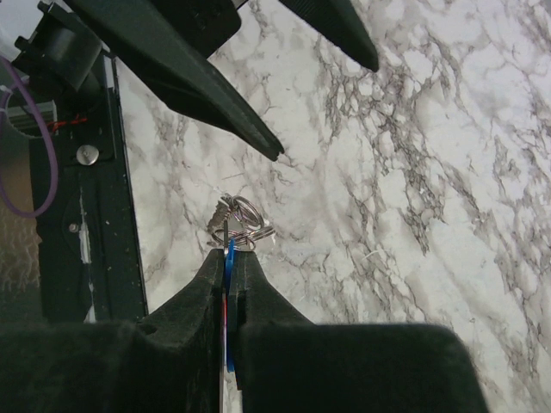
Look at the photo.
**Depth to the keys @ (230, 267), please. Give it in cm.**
12.0 centimeters.

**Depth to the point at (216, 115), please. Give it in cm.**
17.5 centimeters.

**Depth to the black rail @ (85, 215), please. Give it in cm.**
47.5 centimeters.

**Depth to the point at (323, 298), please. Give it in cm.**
49.2 centimeters.

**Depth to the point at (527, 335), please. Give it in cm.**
51.5 centimeters.

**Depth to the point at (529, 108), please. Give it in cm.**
59.5 centimeters.

